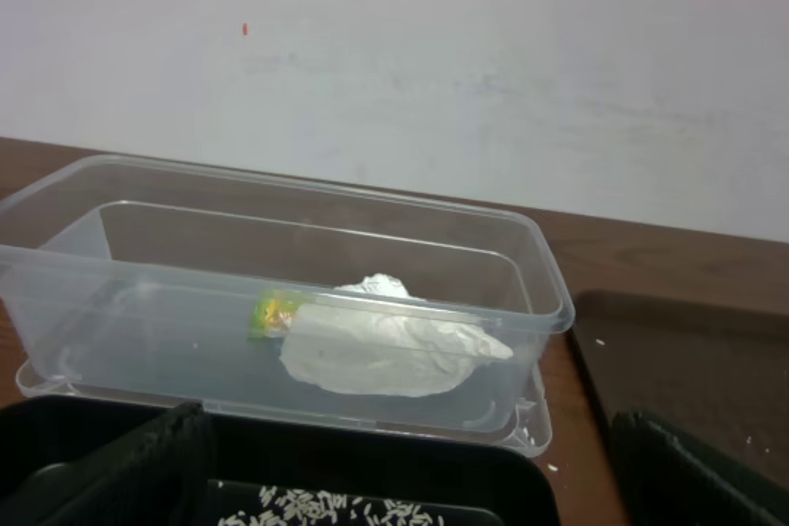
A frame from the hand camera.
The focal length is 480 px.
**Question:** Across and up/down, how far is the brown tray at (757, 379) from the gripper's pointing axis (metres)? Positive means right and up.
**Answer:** (0.280, -0.179)

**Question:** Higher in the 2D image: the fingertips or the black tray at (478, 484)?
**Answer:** The fingertips.

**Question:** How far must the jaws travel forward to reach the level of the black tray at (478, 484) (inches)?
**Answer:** 4.0

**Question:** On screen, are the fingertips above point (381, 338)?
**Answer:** No.

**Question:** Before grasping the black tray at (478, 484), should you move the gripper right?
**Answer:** Yes.

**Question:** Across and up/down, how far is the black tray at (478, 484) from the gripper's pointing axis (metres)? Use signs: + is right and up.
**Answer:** (0.035, -0.140)

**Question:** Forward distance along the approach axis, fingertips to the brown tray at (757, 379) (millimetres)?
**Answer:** 231

